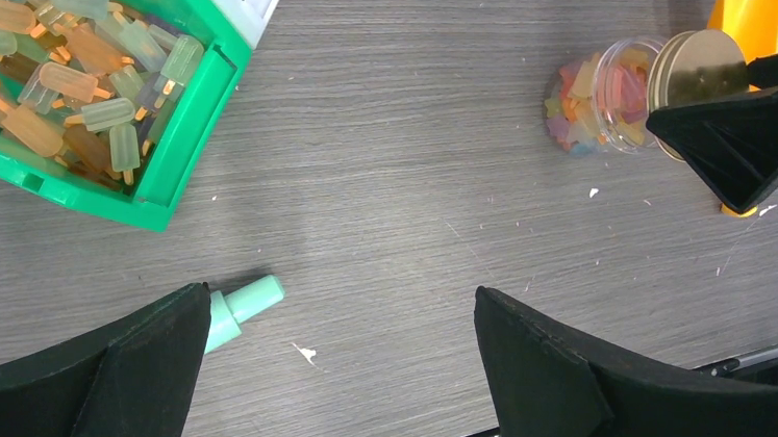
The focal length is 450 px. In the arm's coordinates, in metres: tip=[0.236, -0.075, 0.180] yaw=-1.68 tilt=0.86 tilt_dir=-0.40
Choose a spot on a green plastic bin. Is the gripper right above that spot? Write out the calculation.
Green plastic bin: at (162, 191)
Spot straight below the gripper: (268, 251)
Gap right in the picture ≈ -0.064 m
Gap up in the picture ≈ 0.038 m
Picture right, in the arm's axes = (cos(yaw), sin(yaw)) = (cos(-1.68), sin(-1.68)) = (-0.109, -0.994)
Picture up, in the arm's axes = (-sin(yaw), cos(yaw)) = (0.994, -0.109)
Move = gap right · picture right + gap up · picture up = -0.064 · (-0.109, -0.994) + 0.038 · (0.994, -0.109) = (0.045, 0.059) m
Target = tip + move = (0.236, -0.075) + (0.045, 0.059) = (0.281, -0.016) m
Length of the move = √(0.045² + 0.059²) = 0.074 m
Lined up (within 0.02 m)? 0.074 ≥ 0.02, so no
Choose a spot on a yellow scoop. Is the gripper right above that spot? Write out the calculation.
Yellow scoop: at (749, 7)
Spot straight below the gripper: (268, 251)
Gap right in the picture ≈ 0.388 m
Gap up in the picture ≈ 0.193 m
Picture right, in the arm's axes = (cos(yaw), sin(yaw)) = (cos(-1.68), sin(-1.68)) = (-0.109, -0.994)
Picture up, in the arm's axes = (-sin(yaw), cos(yaw)) = (0.994, -0.109)
Move = gap right · picture right + gap up · picture up = 0.388 · (-0.109, -0.994) + 0.193 · (0.994, -0.109) = (0.150, -0.407) m
Target = tip + move = (0.236, -0.075) + (0.150, -0.407) = (0.386, -0.482) m
Length of the move = √(0.150² + (-0.407)²) = 0.434 m
Lined up (within 0.02 m)? 0.434 ≥ 0.02, so no
